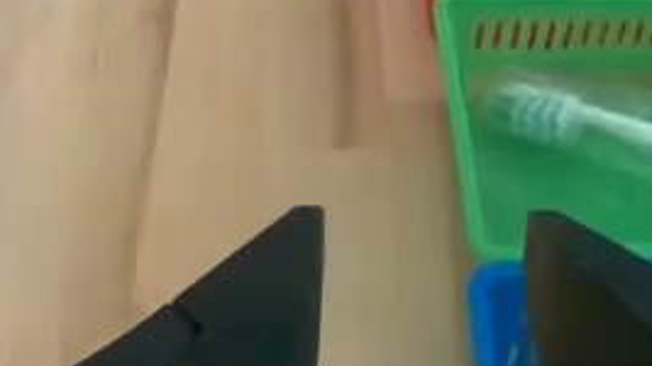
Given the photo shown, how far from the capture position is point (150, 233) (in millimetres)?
297

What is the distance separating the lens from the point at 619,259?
87 mm

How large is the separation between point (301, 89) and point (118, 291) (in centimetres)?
11.2

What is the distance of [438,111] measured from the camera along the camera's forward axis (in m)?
0.329

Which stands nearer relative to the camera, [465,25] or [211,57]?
[465,25]

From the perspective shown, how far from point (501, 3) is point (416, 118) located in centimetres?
6.3

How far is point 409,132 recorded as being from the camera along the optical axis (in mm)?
323

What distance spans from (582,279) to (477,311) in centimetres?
13.6

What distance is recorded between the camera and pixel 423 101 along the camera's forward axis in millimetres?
332

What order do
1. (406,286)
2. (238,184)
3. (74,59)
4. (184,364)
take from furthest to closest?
1. (74,59)
2. (238,184)
3. (406,286)
4. (184,364)

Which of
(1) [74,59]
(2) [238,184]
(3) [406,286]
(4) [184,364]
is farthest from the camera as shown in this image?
(1) [74,59]

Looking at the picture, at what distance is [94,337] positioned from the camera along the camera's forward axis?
0.274m

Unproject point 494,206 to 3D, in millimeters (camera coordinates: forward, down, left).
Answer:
(301, 8, -64)

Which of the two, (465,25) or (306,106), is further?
(306,106)

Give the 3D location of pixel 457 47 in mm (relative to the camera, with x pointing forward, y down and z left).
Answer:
(299, -52, -51)

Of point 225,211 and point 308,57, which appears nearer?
point 225,211

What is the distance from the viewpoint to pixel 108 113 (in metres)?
0.327

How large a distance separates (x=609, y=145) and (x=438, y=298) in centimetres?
8.6

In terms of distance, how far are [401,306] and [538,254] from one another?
0.185 m

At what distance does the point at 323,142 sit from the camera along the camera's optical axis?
320 mm

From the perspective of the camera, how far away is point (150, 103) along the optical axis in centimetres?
33.1

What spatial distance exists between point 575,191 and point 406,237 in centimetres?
6.9

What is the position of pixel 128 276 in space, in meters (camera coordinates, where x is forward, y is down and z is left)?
(0.287, 0.032, 0.069)
